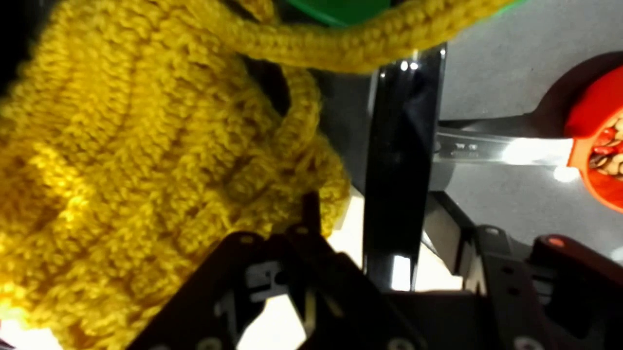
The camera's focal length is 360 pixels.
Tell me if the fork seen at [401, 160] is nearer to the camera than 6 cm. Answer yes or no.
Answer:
no
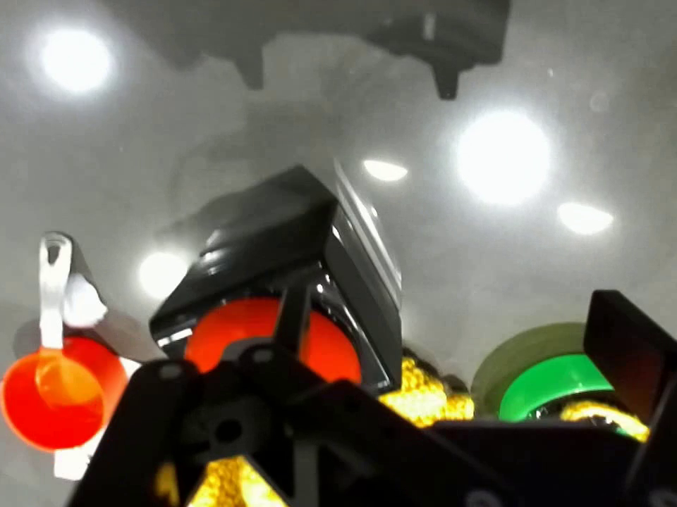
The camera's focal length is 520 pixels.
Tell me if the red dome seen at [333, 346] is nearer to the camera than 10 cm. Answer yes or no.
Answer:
no
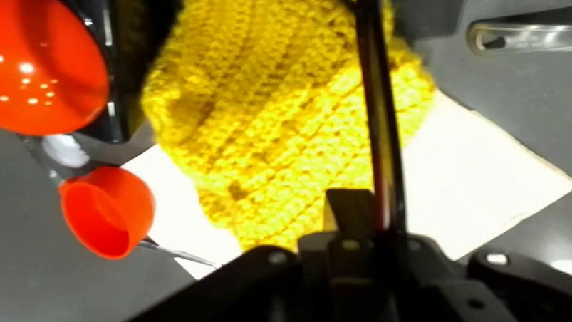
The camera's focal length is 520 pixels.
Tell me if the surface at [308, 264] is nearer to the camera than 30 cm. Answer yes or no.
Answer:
yes
